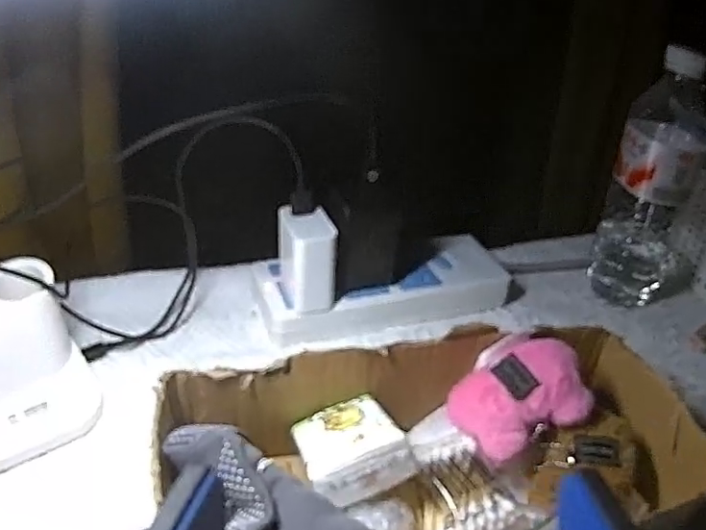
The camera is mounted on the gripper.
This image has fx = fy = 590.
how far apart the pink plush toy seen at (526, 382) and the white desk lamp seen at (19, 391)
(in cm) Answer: 29.7cm
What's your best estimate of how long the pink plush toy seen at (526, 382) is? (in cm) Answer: 7.2cm
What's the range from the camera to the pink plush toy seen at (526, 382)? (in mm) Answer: 294mm
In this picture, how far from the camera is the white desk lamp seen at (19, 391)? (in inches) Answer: 12.2in
